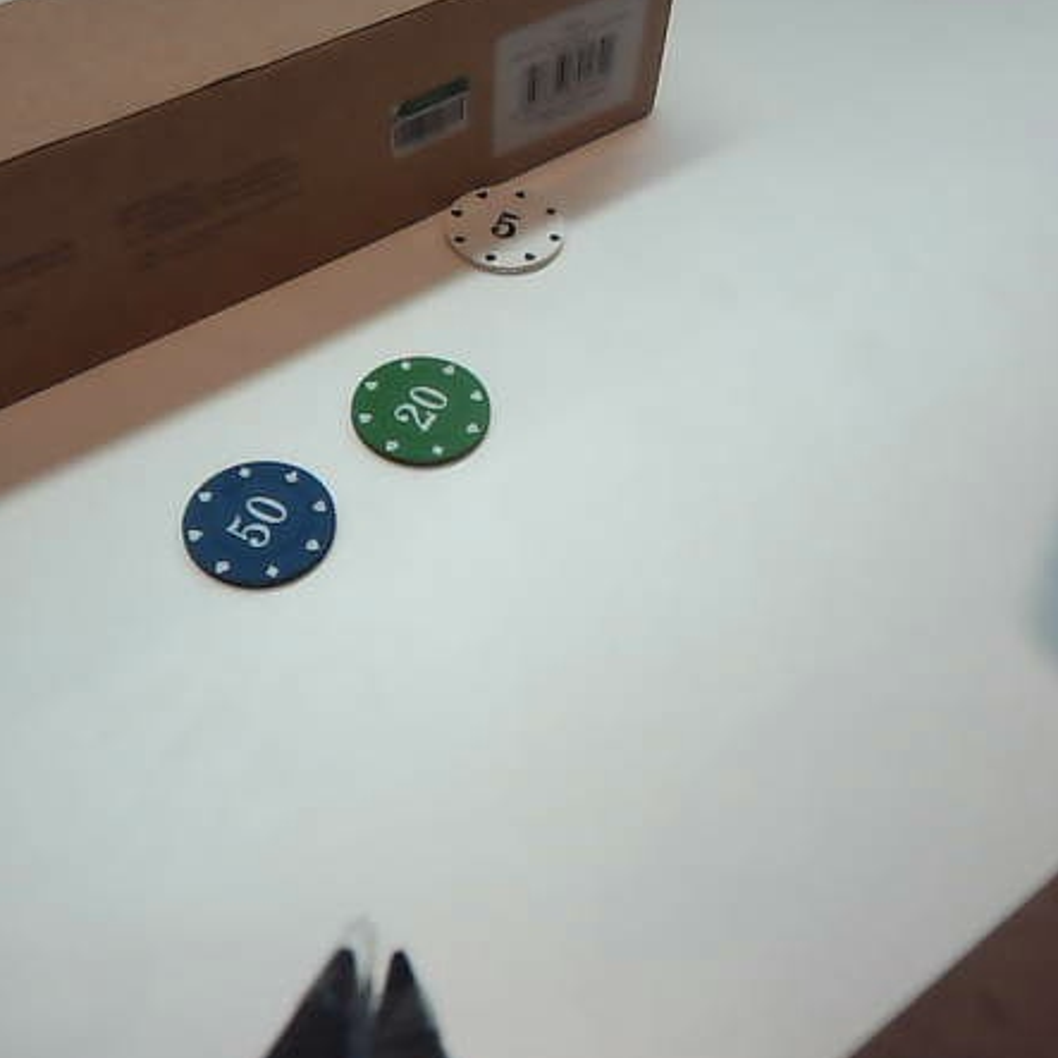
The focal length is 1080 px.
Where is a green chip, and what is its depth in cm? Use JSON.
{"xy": [421, 409], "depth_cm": 29.7}
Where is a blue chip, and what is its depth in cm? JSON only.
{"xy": [256, 524], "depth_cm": 27.3}
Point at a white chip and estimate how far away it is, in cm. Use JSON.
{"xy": [505, 225], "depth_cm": 34.1}
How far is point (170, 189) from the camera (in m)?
0.280
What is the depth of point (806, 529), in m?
0.281
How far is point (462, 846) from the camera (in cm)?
23.0
